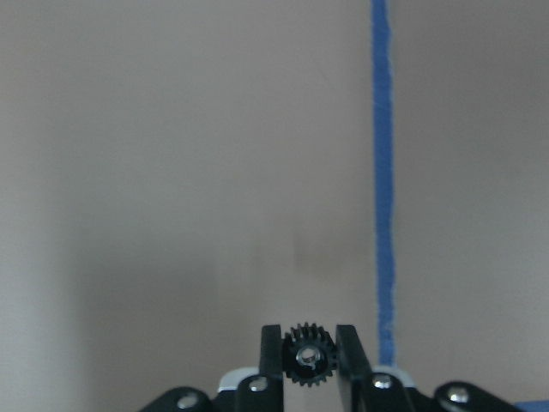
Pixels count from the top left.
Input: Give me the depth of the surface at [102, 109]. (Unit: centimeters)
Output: 19.6 cm.
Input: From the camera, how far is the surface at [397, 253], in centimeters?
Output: 21.2 cm.
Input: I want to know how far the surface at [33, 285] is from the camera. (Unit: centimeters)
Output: 20.1 cm.
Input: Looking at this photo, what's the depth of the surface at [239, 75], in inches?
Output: 7.8 in.
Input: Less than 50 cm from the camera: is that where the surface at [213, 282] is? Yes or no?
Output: Yes.
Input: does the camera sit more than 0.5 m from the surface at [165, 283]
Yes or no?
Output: No.
